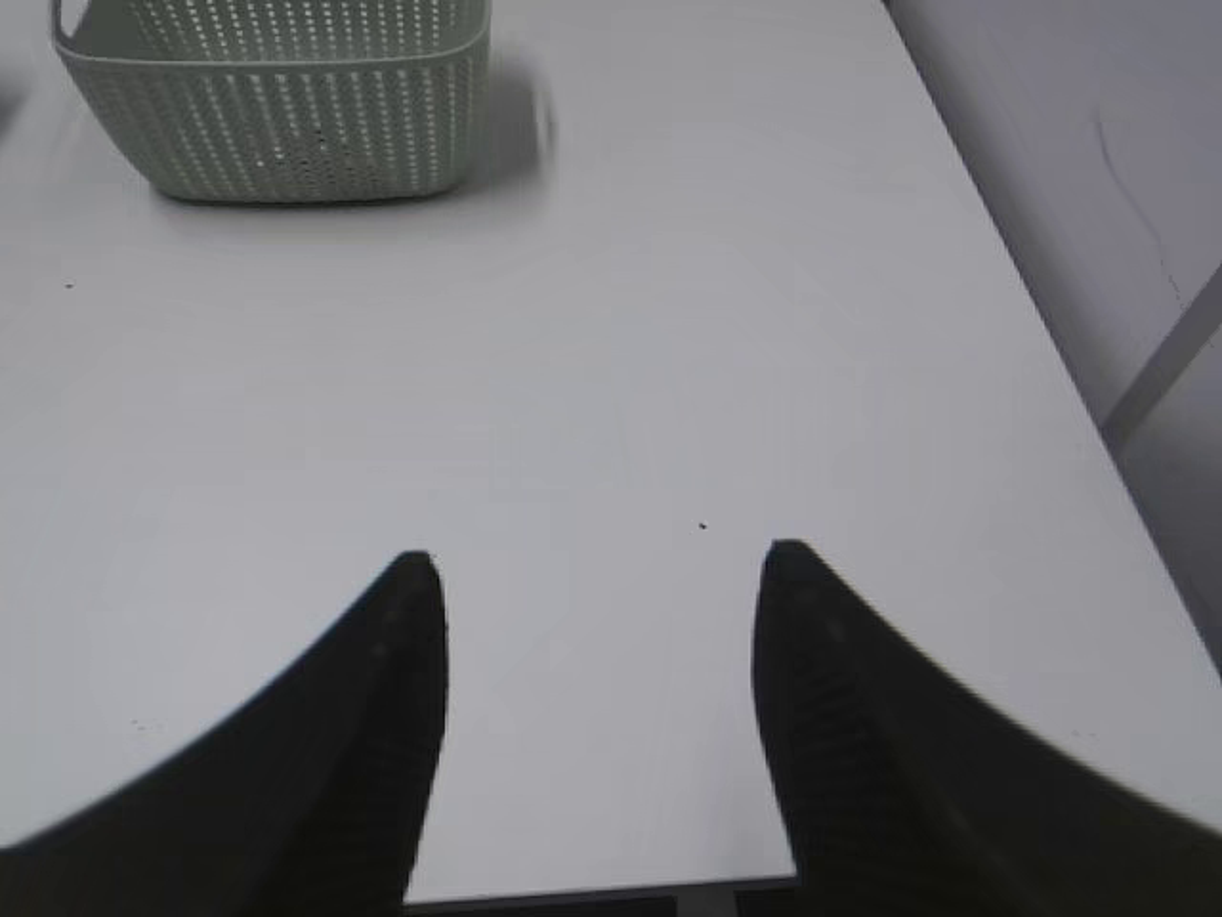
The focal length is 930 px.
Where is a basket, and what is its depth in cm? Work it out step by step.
Pixel: (277, 117)
Endpoints: (86, 102), (480, 102)
Size in pixels = 480 − 86 = 394 px
Actual size ≈ 18.5 cm
Depth = focal length × actual size ÷ size in pixels = 930 × 18.5 ÷ 394 = 43.7 cm
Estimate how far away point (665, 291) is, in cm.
47.6
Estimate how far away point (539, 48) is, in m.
0.607
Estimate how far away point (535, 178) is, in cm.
52.9
